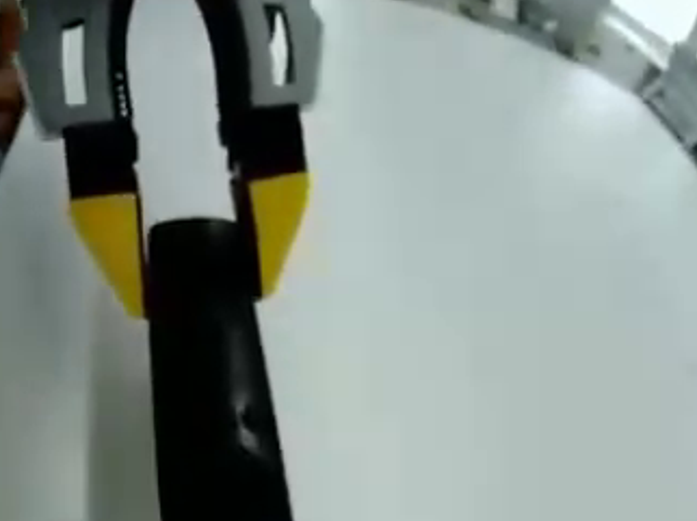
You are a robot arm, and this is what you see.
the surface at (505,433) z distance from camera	23.4 cm
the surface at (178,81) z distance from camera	35.8 cm
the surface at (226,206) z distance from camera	27.4 cm
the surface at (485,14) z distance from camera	200.0 cm
